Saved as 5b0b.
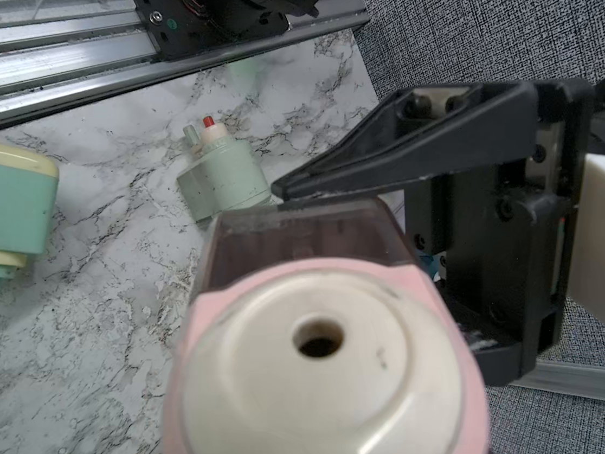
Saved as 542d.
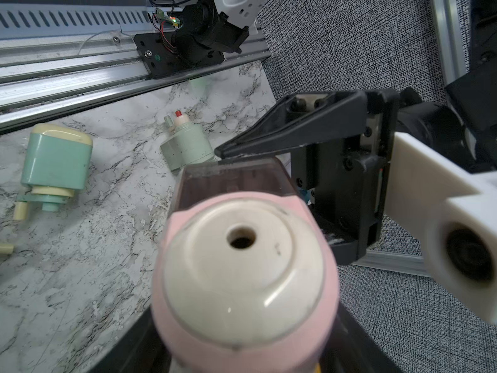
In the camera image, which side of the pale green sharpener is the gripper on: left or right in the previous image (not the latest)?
right

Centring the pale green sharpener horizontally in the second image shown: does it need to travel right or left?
right

